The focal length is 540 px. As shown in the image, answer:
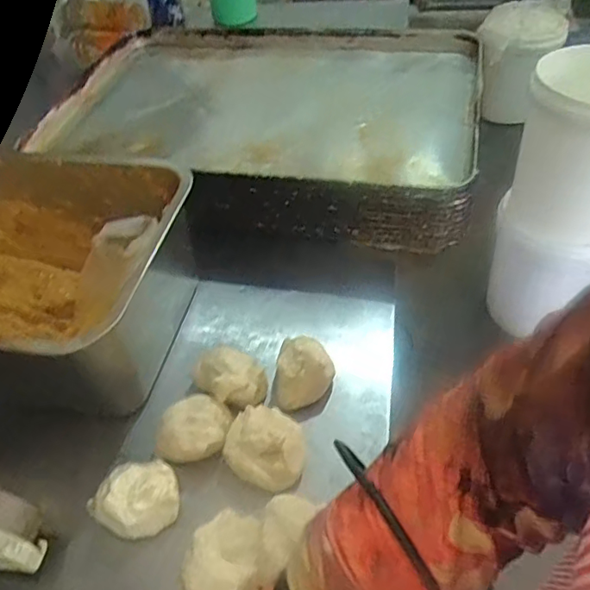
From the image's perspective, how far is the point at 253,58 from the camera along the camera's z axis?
0.897m

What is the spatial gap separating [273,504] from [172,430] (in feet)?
0.369

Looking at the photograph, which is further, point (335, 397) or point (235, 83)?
point (235, 83)

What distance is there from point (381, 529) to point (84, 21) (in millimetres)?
1249

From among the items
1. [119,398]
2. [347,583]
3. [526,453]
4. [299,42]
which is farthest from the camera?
[299,42]

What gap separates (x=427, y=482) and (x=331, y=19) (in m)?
1.200

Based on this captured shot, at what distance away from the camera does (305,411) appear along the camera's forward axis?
0.539 metres

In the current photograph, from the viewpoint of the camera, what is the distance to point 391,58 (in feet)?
2.736

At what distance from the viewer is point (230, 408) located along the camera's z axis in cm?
53.6

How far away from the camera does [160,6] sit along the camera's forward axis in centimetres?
107.5

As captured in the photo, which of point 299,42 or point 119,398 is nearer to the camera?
point 119,398

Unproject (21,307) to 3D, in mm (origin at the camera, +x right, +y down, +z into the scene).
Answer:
(-292, 13, 580)

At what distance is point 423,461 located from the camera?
0.268m

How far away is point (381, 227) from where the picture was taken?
0.646 metres

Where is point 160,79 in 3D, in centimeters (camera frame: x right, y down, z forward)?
(-24.1, -38.4, 96.9)

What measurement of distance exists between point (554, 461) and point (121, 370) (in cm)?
44.8

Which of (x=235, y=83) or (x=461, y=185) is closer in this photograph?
(x=461, y=185)

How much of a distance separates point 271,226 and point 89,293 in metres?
0.253

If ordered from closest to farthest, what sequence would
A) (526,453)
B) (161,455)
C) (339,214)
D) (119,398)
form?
(526,453) → (161,455) → (119,398) → (339,214)

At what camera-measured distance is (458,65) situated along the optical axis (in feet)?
2.644

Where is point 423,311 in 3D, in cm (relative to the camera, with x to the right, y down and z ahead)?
(39.1, 5.1, 165.6)

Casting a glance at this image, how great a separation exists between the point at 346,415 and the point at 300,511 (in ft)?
0.396

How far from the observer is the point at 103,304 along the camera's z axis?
507mm
